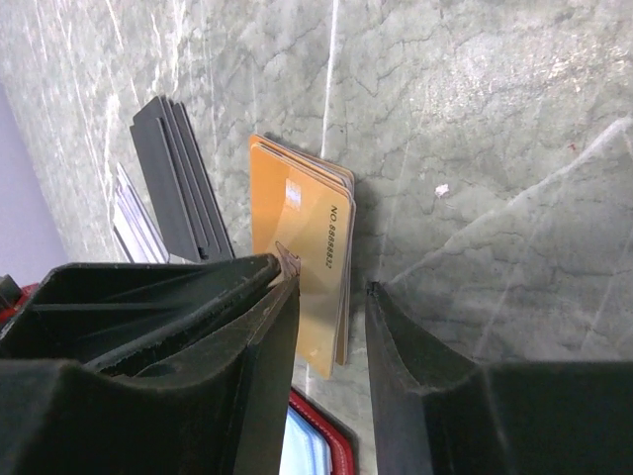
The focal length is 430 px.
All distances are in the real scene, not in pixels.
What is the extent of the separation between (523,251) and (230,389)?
7.6cm

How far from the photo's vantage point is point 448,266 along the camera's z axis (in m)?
0.123

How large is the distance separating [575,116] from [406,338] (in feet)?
0.191

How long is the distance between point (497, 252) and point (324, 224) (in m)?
0.060

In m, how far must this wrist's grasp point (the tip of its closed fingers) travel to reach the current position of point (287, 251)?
0.031

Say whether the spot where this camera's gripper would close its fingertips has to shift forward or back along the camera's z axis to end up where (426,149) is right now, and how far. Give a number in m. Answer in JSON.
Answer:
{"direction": "back", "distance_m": 0.033}

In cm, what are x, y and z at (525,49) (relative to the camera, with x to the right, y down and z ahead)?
(4.5, -4.0, 8.8)

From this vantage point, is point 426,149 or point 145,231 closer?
point 426,149

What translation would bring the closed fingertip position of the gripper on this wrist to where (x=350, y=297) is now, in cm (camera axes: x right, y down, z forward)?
(0.8, 0.5, 1.4)

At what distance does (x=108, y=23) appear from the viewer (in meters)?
0.261

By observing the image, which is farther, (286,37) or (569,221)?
(286,37)

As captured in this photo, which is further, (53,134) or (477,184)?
(53,134)

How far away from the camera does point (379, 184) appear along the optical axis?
134 mm

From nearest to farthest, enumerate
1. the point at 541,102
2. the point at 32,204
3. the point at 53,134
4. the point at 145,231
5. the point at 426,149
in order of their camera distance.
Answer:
1. the point at 541,102
2. the point at 426,149
3. the point at 145,231
4. the point at 53,134
5. the point at 32,204

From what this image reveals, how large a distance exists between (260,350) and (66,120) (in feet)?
1.360

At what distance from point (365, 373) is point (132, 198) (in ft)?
0.777

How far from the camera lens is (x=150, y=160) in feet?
0.883

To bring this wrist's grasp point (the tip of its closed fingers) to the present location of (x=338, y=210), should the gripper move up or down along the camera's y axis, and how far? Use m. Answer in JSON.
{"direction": "up", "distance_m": 0.027}

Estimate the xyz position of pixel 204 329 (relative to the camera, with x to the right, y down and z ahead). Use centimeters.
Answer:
(-3.6, 3.0, 14.4)

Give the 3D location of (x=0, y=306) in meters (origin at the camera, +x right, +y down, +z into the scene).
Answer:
(-0.105, 0.023, 0.149)

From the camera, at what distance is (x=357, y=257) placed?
0.153 m

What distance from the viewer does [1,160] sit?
2.145 feet

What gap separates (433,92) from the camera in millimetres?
109

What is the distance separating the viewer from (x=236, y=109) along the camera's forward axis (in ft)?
0.599

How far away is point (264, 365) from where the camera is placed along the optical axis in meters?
0.092

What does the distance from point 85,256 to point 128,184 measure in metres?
0.301

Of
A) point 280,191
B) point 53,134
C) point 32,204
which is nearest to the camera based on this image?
point 280,191
